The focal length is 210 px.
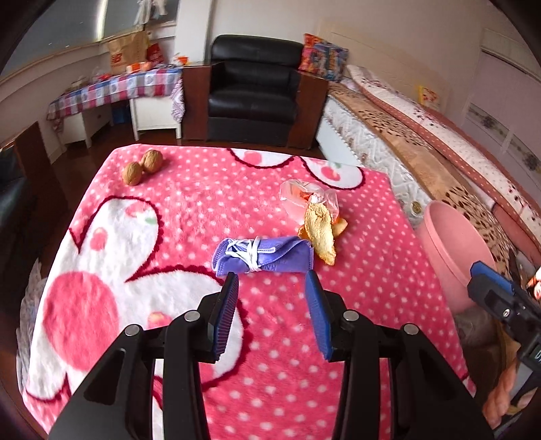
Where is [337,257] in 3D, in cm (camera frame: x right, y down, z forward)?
(7.6, 4.0, 22.9)

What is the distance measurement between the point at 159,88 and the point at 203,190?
1226 millimetres

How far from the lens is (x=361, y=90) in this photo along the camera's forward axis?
1109mm

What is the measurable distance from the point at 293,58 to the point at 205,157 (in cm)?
155.0

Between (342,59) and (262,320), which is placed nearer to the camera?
(262,320)

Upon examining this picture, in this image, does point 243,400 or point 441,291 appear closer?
point 243,400

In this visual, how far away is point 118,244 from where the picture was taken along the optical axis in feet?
0.610

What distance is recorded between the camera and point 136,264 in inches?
6.98

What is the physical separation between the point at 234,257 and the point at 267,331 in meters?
0.074

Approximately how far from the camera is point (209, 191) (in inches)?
10.44

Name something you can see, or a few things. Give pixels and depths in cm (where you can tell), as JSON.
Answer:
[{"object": "black armchair", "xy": [252, 91], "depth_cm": 114.3}, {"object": "checked side table", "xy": [112, 88]}, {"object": "pink trash bin", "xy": [453, 250]}, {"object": "yellow fruit peel", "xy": [320, 234], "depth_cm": 23.1}, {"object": "bed", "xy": [423, 149], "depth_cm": 59.8}, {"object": "crumpled clear wrapper", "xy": [306, 196]}]

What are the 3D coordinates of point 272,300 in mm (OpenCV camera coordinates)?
(1, 71, 184)

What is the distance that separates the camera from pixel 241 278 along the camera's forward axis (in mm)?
193

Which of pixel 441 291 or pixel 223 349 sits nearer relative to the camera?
pixel 223 349

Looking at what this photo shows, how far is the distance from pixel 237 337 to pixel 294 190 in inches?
6.68

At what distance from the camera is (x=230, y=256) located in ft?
0.609

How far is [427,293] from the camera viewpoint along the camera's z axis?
202 millimetres

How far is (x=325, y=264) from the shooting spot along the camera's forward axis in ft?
0.725
